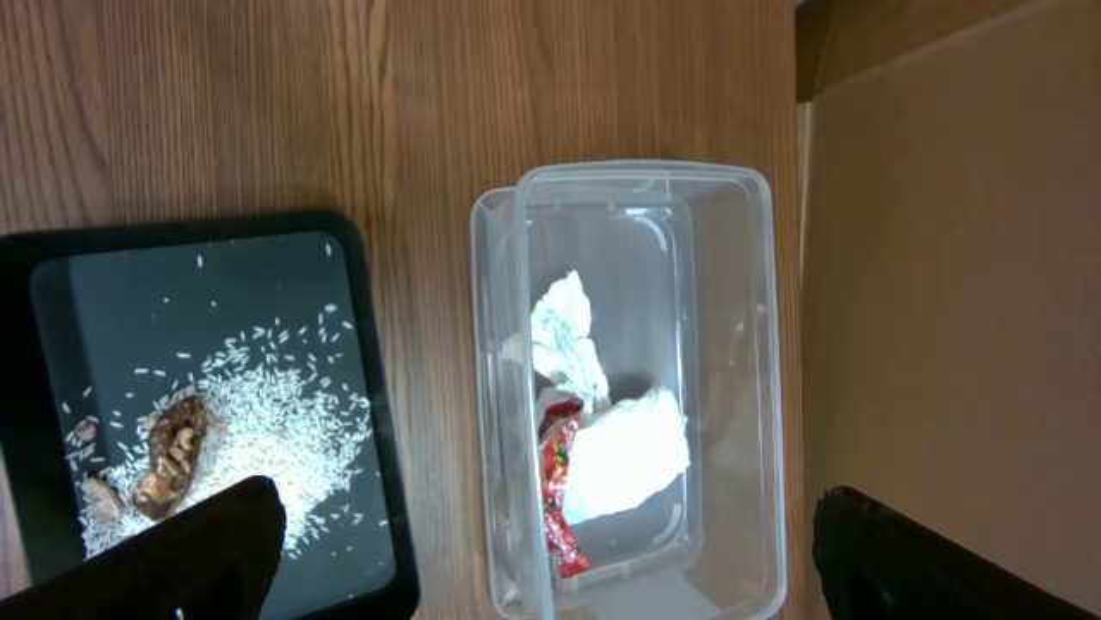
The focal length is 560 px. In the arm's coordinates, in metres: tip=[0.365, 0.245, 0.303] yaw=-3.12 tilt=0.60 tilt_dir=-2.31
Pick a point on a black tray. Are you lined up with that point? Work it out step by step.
Black tray: pixel (140, 293)
Spot straight below the gripper: (354, 347)
Gap right in the image ≈ -0.120 m
Gap up in the image ≈ 0.035 m
Image right, in the arm's axes = (cos(yaw), sin(yaw)) = (cos(-3.12), sin(-3.12)) = (-1.000, -0.022)
Image up, in the arm's axes = (-sin(yaw), cos(yaw)) = (0.022, -1.000)
Move = gap right × image right + gap up × image up = -0.120 × (-1.000, -0.022) + 0.035 × (0.022, -1.000) = (0.121, -0.032) m
New position = tip + move = (0.365, 0.245) + (0.121, -0.032) = (0.486, 0.213) m
Distance to move = √(0.121² + (-0.032)²) = 0.125 m
Lined up (within 0.02 m)? 0.125 ≥ 0.02, so no
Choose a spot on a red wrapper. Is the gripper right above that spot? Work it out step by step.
Red wrapper: pixel (563, 414)
Spot straight below the gripper: (354, 347)
Gap right in the image ≈ 0.127 m
Gap up in the image ≈ -0.045 m
Image right, in the arm's axes = (cos(yaw), sin(yaw)) = (cos(-3.12), sin(-3.12)) = (-1.000, -0.022)
Image up, in the arm's axes = (-sin(yaw), cos(yaw)) = (0.022, -1.000)
Move = gap right × image right + gap up × image up = 0.127 × (-1.000, -0.022) + (-0.045) × (0.022, -1.000) = (-0.128, 0.042) m
New position = tip + move = (0.365, 0.245) + (-0.128, 0.042) = (0.237, 0.287) m
Distance to move = √((-0.128)² + 0.042²) = 0.135 m
Lined up (within 0.02 m)? 0.135 ≥ 0.02, so no
